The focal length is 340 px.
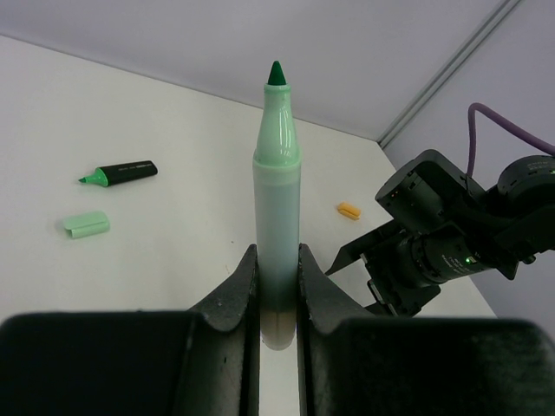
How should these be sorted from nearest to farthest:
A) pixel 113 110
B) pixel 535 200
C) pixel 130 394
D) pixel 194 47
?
pixel 130 394
pixel 535 200
pixel 113 110
pixel 194 47

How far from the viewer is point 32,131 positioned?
0.411 metres

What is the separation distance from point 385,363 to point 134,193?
444 millimetres

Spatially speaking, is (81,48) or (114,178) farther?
(81,48)

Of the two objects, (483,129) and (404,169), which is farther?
(483,129)

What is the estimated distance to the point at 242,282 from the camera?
0.333ft

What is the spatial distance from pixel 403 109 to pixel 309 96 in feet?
1.033

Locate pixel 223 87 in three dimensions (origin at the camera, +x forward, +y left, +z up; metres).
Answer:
(0.712, 0.124, 0.258)

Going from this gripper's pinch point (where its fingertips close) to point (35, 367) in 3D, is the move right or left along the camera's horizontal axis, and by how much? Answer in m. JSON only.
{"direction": "left", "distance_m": 0.022}

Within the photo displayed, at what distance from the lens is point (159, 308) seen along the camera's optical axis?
13.80 inches

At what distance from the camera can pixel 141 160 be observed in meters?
0.472

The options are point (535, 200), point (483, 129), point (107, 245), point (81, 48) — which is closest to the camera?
point (535, 200)

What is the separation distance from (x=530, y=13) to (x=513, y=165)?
2.223 ft

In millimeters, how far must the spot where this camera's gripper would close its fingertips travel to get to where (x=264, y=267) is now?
33

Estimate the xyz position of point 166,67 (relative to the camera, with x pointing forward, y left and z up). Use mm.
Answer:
(638, 220, 270)

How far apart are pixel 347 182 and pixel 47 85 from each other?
0.550 m

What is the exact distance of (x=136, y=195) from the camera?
1.407 ft

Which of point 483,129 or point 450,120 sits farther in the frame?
point 450,120

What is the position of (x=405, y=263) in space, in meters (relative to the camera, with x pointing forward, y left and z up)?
(0.361, -0.131, -0.058)

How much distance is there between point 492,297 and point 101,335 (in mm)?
905

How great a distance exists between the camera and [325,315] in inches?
3.09

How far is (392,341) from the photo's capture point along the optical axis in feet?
0.109

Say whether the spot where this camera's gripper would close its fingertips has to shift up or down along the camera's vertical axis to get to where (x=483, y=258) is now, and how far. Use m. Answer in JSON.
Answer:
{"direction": "down", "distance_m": 0.024}

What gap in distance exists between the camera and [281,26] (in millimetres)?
650

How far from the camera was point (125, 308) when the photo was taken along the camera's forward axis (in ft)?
1.090

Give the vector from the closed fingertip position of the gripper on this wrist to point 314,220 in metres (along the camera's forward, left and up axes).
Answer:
(0.435, -0.056, 0.000)

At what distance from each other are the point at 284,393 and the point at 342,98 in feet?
2.287
